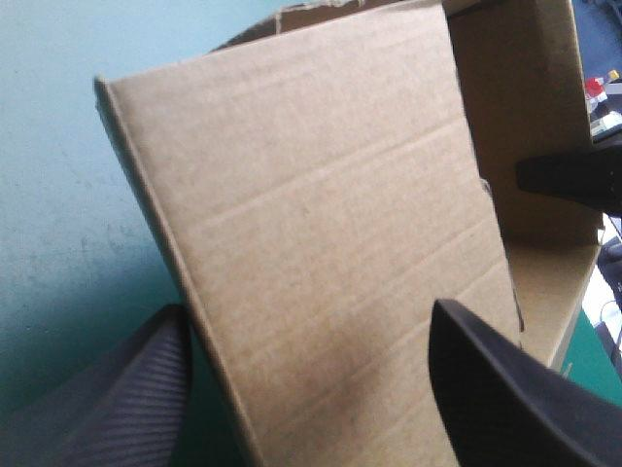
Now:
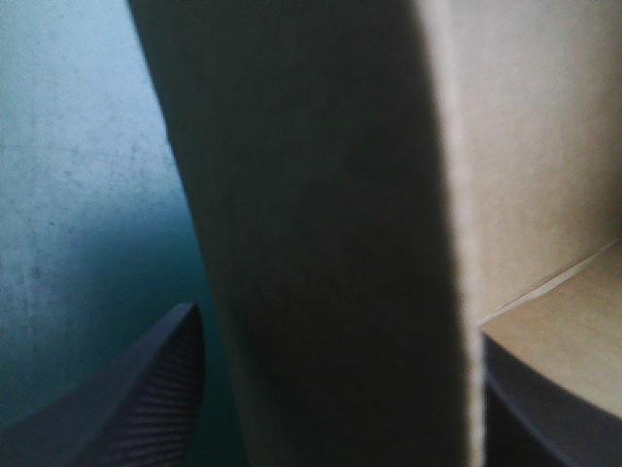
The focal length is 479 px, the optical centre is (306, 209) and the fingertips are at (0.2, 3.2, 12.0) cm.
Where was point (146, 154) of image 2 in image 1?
[95, 244]
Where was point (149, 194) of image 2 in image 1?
[105, 279]
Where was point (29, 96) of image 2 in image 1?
out of view
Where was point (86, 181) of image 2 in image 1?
[50, 281]
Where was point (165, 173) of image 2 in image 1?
[115, 257]
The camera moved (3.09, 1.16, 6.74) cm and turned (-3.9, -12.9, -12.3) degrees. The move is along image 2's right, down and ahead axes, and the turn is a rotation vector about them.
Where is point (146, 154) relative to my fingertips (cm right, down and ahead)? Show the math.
Same point in image 1: (95, 244)
Lens distortion: small
Corrected for the turn = (95, 244) rotated by (3.9, 12.9, 12.3) degrees = (214, 179)
Disparity in x = 214 − 146 = 68 px
Pixels from centre = 214 − 306 = -92 px
Depth = (focal length × move right − pixels from centre × move ahead) ÷ disparity = (479 × 3.09 − (-92) × 6.74) ÷ 68 = (1480.11 − (-620.08)) ÷ 68 = 2100.19 ÷ 68 = 30.9 cm
Right of the camera = (x − centre x) × depth ÷ focal length = (146 − 306) × 30.9 ÷ 479 = -10.3 cm
Down from the camera = (y − centre y) × depth ÷ focal length = (154 − 209) × 30.9 ÷ 479 = -3.5 cm
Offset = (right, down, depth) − fingertips = (-10.3, -3.5, 30.9) − (0.2, 3.2, 12.0) = (-10.5, -6.7, 18.9) cm
Between the fingers? no
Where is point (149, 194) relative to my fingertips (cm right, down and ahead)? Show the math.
Same point in image 1: (105, 279)
Lens distortion: small
Corrected for the turn = (105, 279) rotated by (3.9, 12.9, 12.3) degrees = (217, 212)
Disparity in x = 217 − 149 = 68 px
Pixels from centre = 217 − 306 = -89 px
Depth = (focal length × move right − pixels from centre × move ahead) ÷ disparity = (479 × 3.09 − (-89) × 6.74) ÷ 68 = (1480.11 − (-599.86)) ÷ 68 = 2079.97 ÷ 68 = 30.6 cm
Right of the camera = (x − centre x) × depth ÷ focal length = (149 − 306) × 30.6 ÷ 479 = -10.0 cm
Down from the camera = (y − centre y) × depth ÷ focal length = (194 − 209) × 30.6 ÷ 479 = -1.0 cm
Offset = (right, down, depth) − fingertips = (-10.0, -1.0, 30.6) − (0.2, 3.2, 12.0) = (-10.2, -4.2, 18.6) cm
Between the fingers? no
